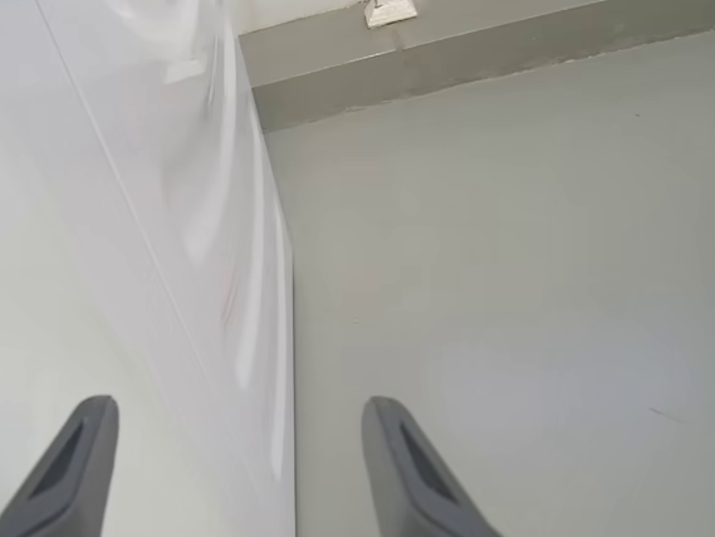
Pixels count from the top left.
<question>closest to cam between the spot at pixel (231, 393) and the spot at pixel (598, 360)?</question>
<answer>the spot at pixel (231, 393)</answer>
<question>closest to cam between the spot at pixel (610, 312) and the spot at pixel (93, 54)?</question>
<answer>the spot at pixel (93, 54)</answer>
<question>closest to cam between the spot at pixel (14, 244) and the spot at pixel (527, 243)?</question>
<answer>the spot at pixel (14, 244)</answer>
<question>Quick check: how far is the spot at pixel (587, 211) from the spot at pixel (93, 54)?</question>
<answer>21.4 inches</answer>
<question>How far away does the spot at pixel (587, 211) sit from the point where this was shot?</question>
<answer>25.4 inches</answer>
